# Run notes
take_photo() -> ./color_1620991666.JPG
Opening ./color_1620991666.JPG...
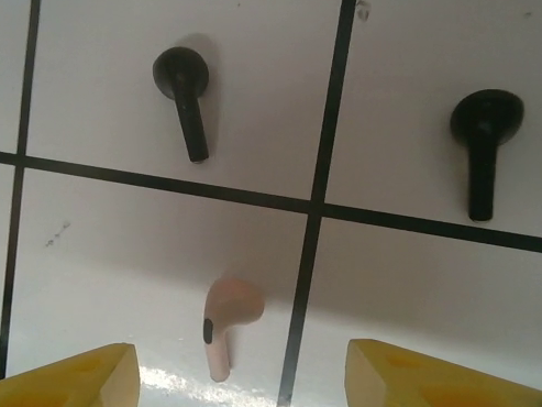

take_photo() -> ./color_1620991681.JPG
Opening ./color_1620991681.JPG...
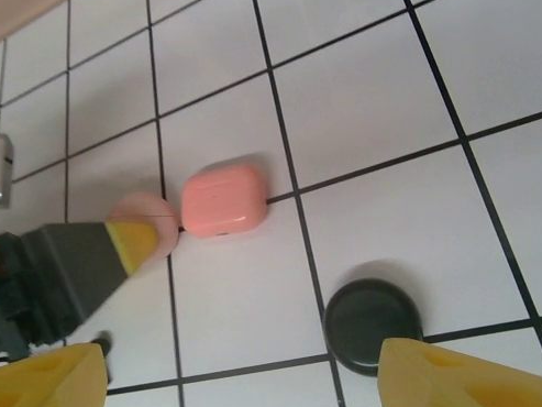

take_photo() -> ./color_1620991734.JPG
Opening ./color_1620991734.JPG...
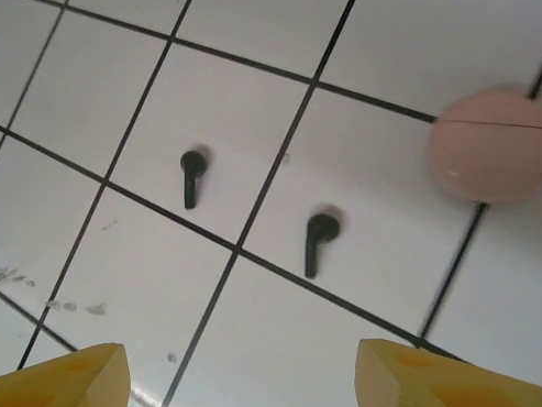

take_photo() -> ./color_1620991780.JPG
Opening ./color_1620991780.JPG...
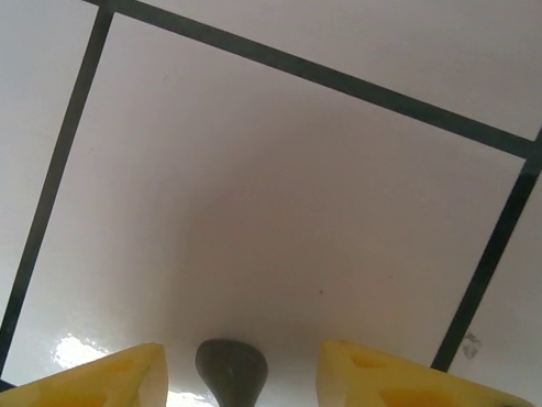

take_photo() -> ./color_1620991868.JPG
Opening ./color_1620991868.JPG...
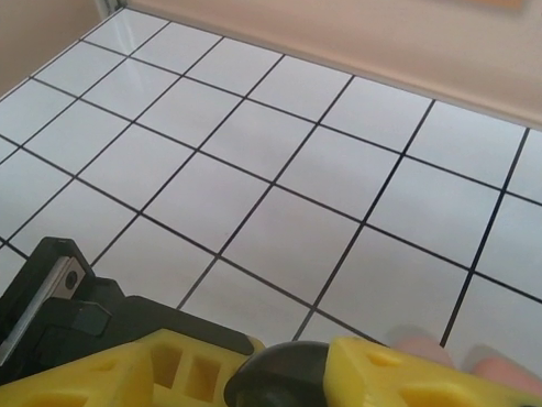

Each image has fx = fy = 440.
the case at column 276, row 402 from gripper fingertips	12 mm
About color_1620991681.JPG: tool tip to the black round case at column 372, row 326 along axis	101 mm
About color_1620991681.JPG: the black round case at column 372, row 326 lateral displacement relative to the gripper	right by 70 mm
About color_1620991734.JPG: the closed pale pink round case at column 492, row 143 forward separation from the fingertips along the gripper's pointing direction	107 mm
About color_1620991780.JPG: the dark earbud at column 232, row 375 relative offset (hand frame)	left by 2 mm / down by 5 mm / forward by 1 mm
